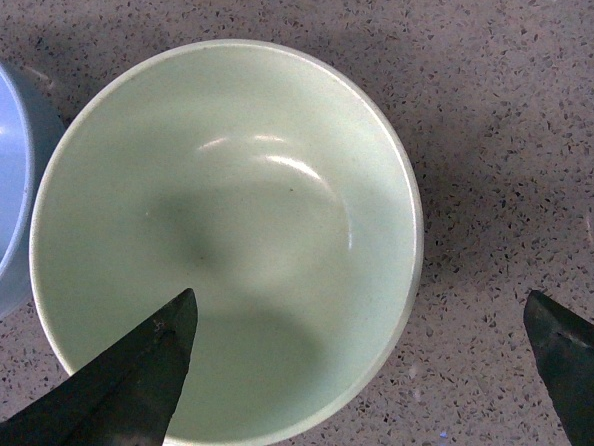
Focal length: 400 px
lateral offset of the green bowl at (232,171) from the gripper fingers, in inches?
left by 1.9 in
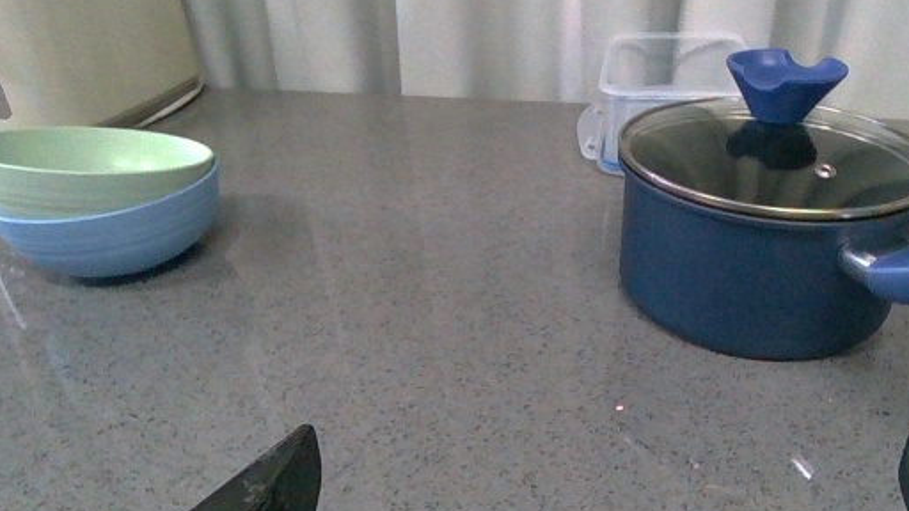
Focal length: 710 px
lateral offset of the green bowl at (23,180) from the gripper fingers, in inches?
left by 11.5 in
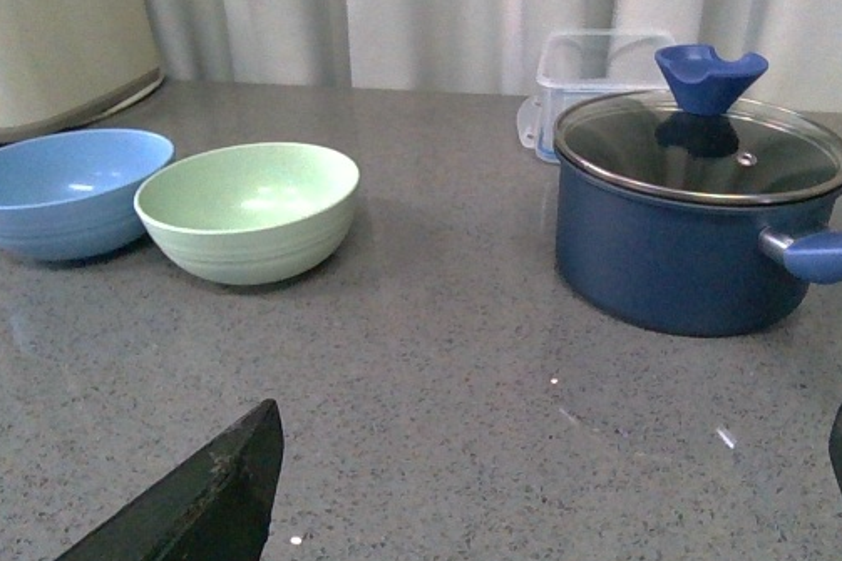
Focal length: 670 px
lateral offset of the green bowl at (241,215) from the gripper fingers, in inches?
left by 7.3 in
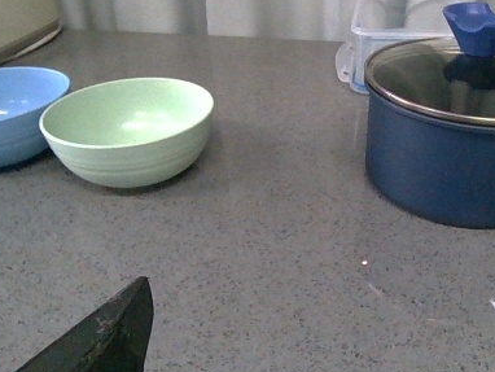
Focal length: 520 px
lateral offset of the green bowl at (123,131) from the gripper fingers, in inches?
left by 7.2 in
